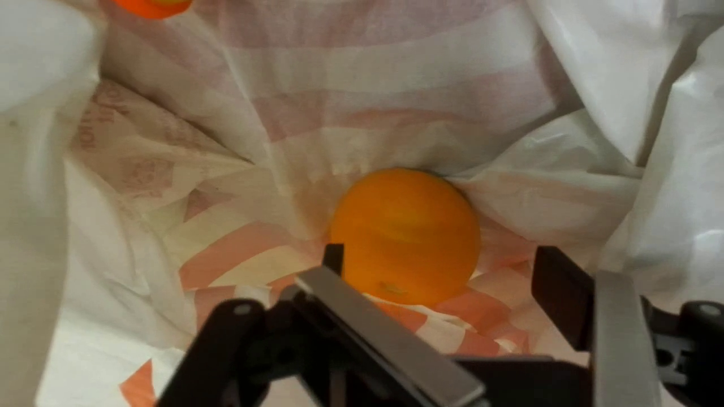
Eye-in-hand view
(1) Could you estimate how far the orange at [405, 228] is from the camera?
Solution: 201 mm.
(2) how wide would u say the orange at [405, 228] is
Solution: 77 mm
